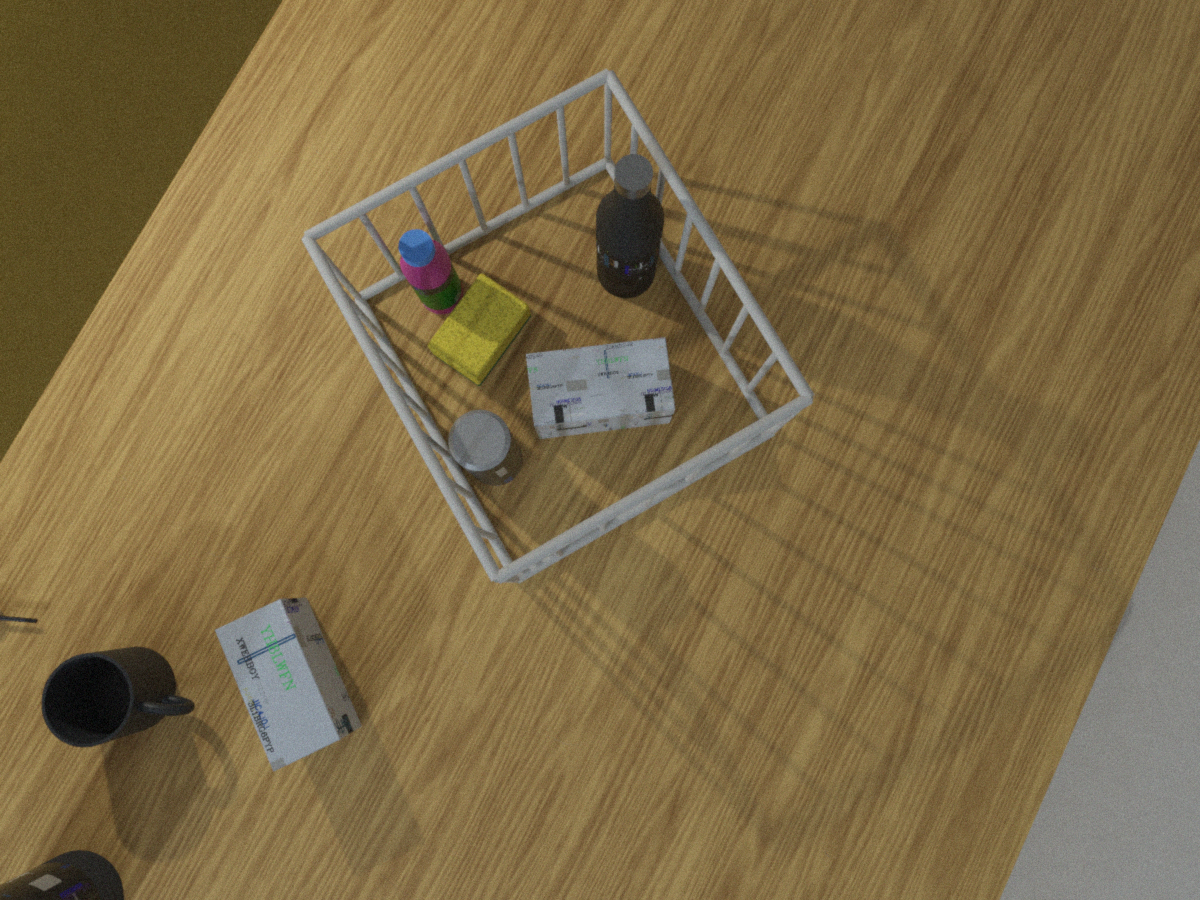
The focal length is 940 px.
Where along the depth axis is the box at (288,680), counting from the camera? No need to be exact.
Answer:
About 829 mm
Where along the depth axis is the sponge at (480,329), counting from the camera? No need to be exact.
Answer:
About 913 mm
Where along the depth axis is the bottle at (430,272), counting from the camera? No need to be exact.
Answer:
About 846 mm
